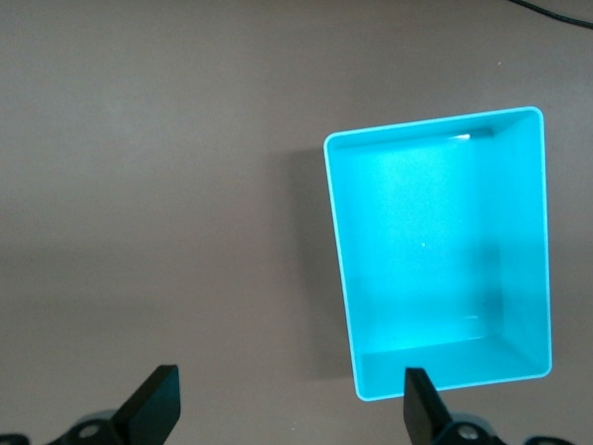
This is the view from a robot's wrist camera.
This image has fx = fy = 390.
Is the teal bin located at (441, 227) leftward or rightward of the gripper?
Right
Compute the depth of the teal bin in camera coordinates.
~524 millimetres
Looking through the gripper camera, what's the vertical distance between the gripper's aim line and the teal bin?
Up 30 millimetres
